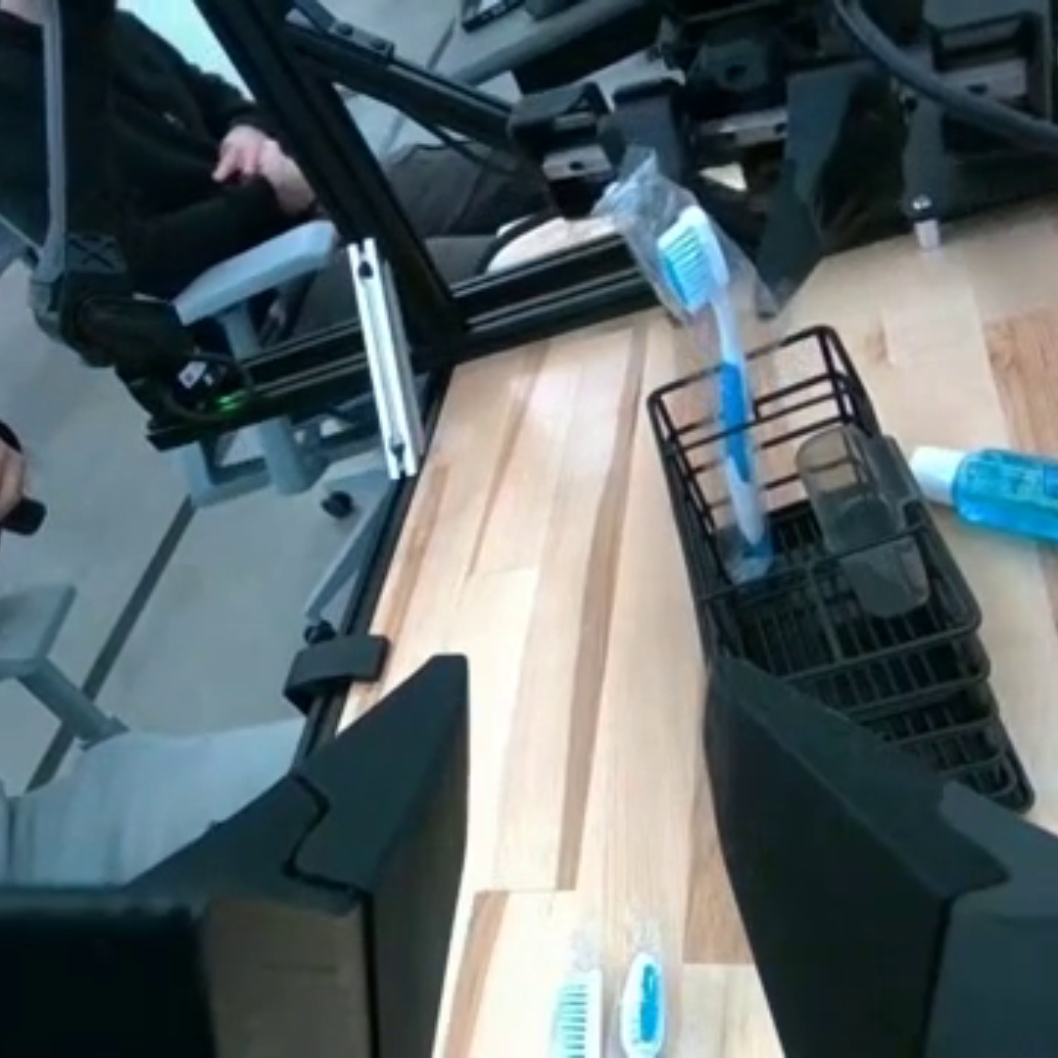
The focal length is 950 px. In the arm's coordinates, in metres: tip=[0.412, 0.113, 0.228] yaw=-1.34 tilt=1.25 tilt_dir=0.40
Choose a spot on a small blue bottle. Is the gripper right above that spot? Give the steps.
Small blue bottle: pixel (1047, 498)
Spot straight below the gripper: below the picture
Error right in the picture ≈ 0.115 m
Error up in the picture ≈ 0.208 m
Picture right, in the arm's axes = (cos(yaw), sin(yaw)) = (cos(-1.34), sin(-1.34)) = (0.229, -0.973)
Picture up, in the arm's axes = (-sin(yaw), cos(yaw)) = (0.973, 0.229)
Move = error right × picture right + error up × picture up = 0.115 × (0.229, -0.973) + 0.208 × (0.973, 0.229) = (0.229, -0.064) m
Goal = tip + move = (0.412, 0.113) + (0.229, -0.064) = (0.641, 0.049) m
Distance to move = √(0.229² + (-0.064)²) = 0.238 m
Lined up (within 0.02 m)? 0.238 ≥ 0.02, so no
